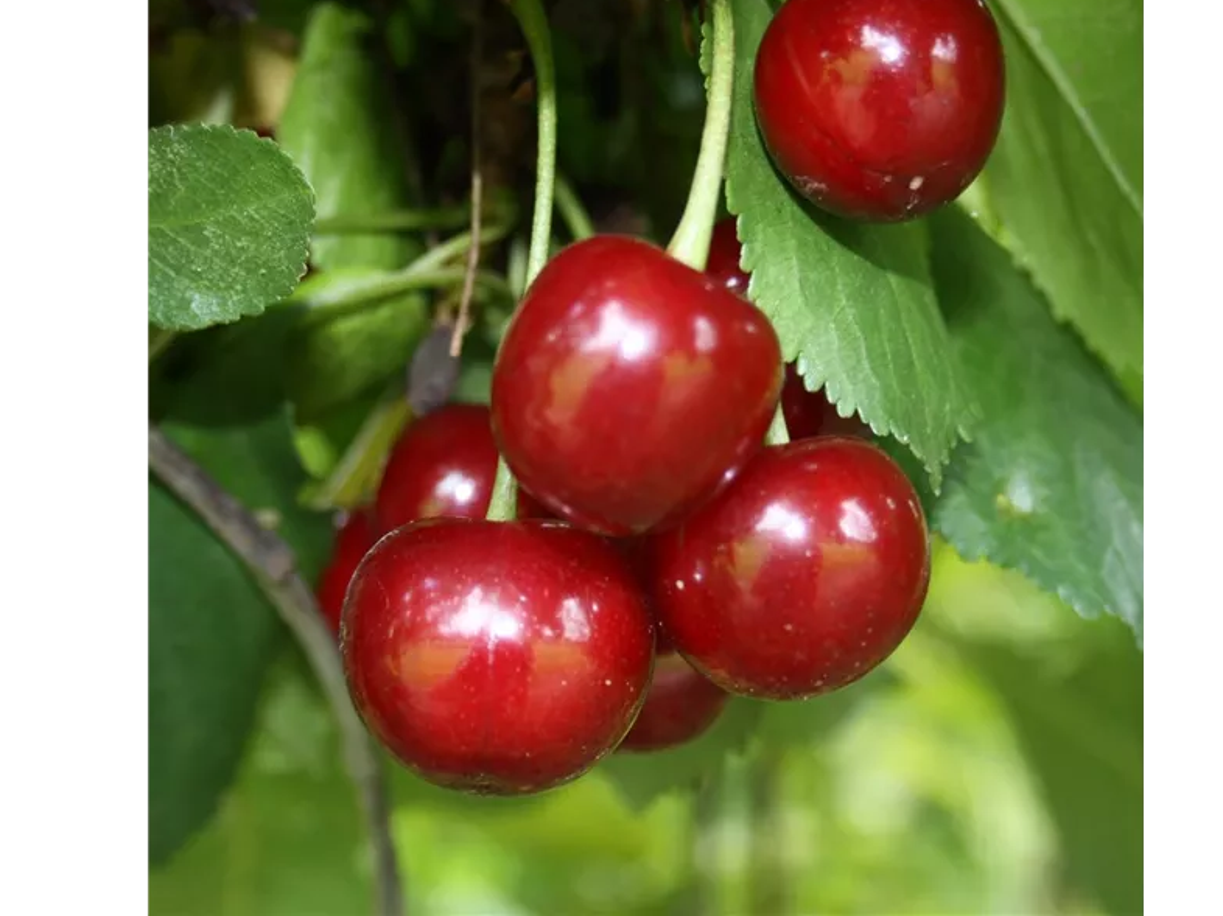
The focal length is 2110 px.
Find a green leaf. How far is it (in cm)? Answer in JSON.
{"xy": [841, 279], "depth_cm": 14.8}
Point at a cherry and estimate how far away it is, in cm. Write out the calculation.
Position in the image: (497, 652)
Edge pixels: (341, 633), (649, 671)
Apparent span = √((649 - 341)² + (671 - 633)²) = 310 px
Physical span ≈ 2.0 cm
Distance = focal length · physical span / apparent span = 2110 · 2.0 / 310 = 13.6 cm
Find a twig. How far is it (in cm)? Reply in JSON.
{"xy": [473, 188], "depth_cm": 16.5}
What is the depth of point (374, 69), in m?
0.18
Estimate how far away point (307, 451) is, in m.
0.19
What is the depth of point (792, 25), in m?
0.14
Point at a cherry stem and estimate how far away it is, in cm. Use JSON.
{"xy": [543, 206], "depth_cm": 14.4}
